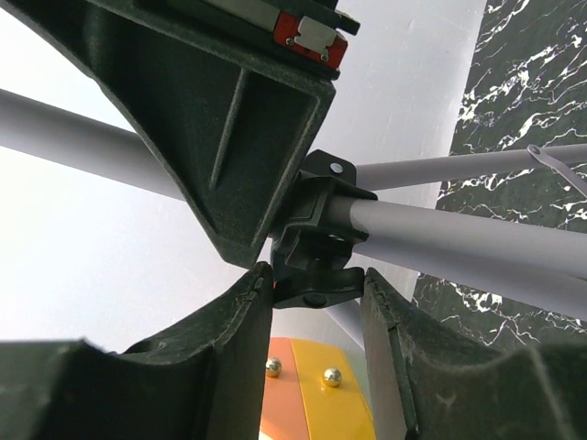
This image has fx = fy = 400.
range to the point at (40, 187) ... 22.8 inches.
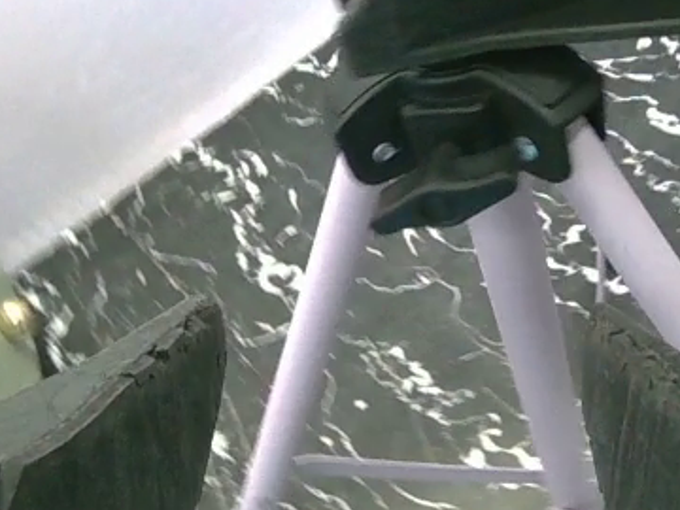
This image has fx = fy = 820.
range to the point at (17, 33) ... 22.3 inches.
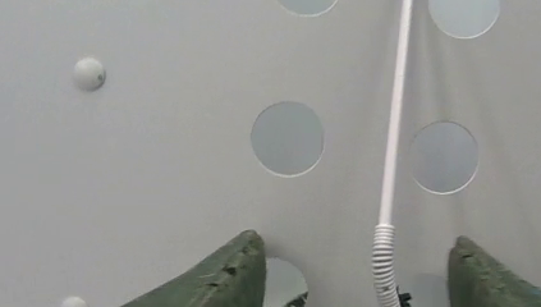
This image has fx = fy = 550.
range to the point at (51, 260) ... 6.6 inches.
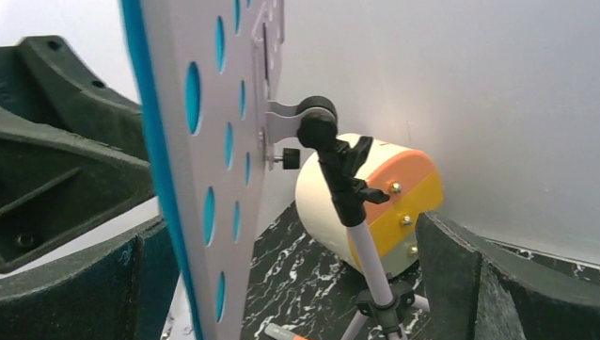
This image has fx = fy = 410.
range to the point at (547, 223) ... 27.3 inches.
